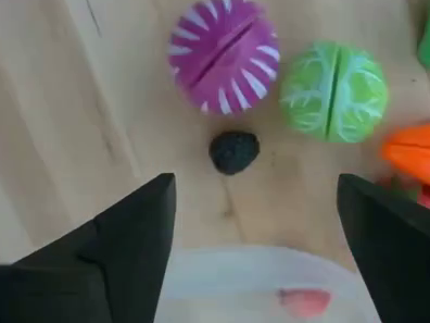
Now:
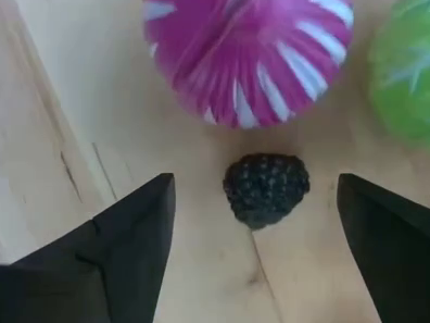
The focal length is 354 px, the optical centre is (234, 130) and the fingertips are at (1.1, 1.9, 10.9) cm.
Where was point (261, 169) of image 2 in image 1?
[232, 138]
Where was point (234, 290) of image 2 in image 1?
[214, 220]
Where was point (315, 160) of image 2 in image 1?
[263, 135]
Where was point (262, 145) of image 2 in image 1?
[233, 124]
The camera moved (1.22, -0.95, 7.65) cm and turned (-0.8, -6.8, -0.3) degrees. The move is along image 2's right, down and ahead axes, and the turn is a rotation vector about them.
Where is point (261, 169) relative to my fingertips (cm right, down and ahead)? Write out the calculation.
Match in image 1: (232, 138)
Lens distortion: small
Corrected for the turn = (232, 138) rotated by (0.8, 6.8, 0.3) degrees = (274, 133)
Shift in y = 133 - 169 = -36 px
Pixels from centre = 133 - 130 = 3 px
Depth = (focal length * move down - pixels from centre * move ahead) / shift = (354 * (-0.95) - 3 * 7.65) / (-36) = (-336.3 - 22.95) / (-36) = -359.25 / (-36) = 10.0 cm
Right of the camera = (x - centre x) * depth / focal length = (261 - 234) * 10.0 / 354 = 0.8 cm
Down from the camera = (y - centre y) * depth / focal length = (169 - 130) * 10.0 / 354 = 1.1 cm
Offset = (right, down, depth) - fingertips = (0.8, 1.1, 10.0) - (1.1, 1.9, 10.9) = (-0.3, -0.8, -0.9) cm
Between the fingers? maybe
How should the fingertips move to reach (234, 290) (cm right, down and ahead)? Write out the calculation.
Match in image 1: (214, 220)
Lens distortion: small
Corrected for the turn = (214, 220) rotated by (0.8, 6.8, 0.3) degrees = (256, 215)
Shift in y = 215 - 290 = -75 px
Pixels from centre = 215 - 130 = 85 px
Depth = (focal length * move down - pixels from centre * move ahead) / shift = (354 * (-0.95) - 85 * 7.65) / (-75) = (-336.3 - 650.25) / (-75) = -986.55 / (-75) = 13.2 cm
Right of the camera = (x - centre x) * depth / focal length = (234 - 234) * 13.2 / 354 = 0.0 cm
Down from the camera = (y - centre y) * depth / focal length = (290 - 130) * 13.2 / 354 = 6.0 cm
Offset = (right, down, depth) - fingertips = (0.0, 6.0, 13.2) - (1.1, 1.9, 10.9) = (-1.1, 4.1, 2.3) cm
Between the fingers? no
